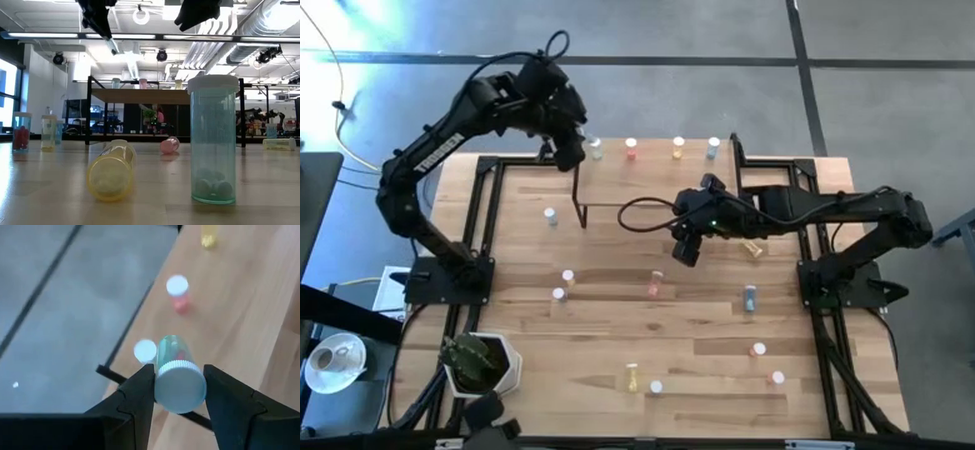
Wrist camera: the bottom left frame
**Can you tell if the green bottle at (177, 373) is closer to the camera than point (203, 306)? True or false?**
True.

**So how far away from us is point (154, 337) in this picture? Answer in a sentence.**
The camera depth at point (154, 337) is 29.4 cm.

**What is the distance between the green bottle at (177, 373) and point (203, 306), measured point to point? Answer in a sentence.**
From the green bottle at (177, 373) to point (203, 306) it is 22.0 cm.

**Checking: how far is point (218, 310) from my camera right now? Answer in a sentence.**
Along the camera's viewing axis, point (218, 310) is 28.4 cm out.

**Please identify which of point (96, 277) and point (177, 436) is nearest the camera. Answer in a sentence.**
Point (96, 277) and point (177, 436) differ in depth, and the closer of them is point (177, 436).

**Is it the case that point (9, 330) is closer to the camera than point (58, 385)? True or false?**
False.

